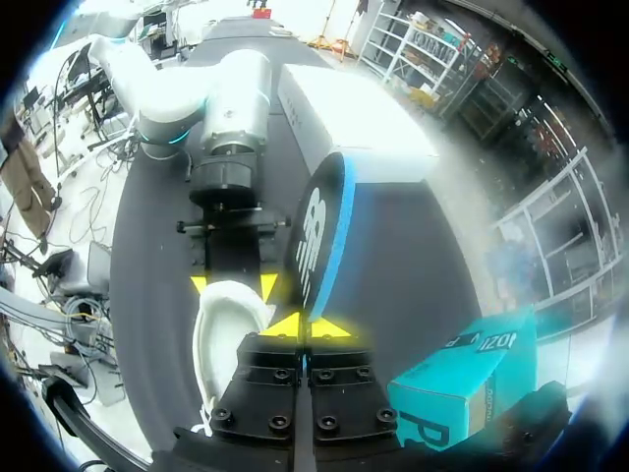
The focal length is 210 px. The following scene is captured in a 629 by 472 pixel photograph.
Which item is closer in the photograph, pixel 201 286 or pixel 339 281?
pixel 201 286

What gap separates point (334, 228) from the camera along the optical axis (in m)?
0.095

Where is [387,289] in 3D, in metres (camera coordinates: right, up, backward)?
(0.130, -0.084, -0.316)

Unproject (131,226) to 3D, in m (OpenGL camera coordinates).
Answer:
(-0.302, 0.020, -0.259)

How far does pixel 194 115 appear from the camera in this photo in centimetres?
23.0

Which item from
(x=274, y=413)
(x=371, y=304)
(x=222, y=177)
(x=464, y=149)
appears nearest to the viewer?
(x=274, y=413)

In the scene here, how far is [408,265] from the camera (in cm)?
34.6

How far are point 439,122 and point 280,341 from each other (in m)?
3.620

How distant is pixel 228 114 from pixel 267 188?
0.507 ft

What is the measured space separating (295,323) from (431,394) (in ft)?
0.708

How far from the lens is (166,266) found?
252 mm

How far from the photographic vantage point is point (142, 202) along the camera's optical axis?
28.2 cm

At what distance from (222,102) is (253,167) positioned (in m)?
0.117

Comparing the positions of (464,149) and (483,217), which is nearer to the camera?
(483,217)

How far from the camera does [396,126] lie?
37.4cm

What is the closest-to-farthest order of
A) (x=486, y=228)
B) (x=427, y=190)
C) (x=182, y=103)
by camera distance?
(x=182, y=103)
(x=427, y=190)
(x=486, y=228)

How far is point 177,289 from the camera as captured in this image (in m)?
0.244

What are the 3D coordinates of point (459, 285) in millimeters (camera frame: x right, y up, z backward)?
(330, -103, -356)

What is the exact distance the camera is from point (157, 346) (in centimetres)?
20.1

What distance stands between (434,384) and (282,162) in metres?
0.438

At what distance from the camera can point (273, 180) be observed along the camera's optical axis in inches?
14.03

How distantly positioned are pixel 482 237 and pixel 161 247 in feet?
8.369

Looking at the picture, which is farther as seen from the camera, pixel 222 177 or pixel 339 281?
pixel 339 281
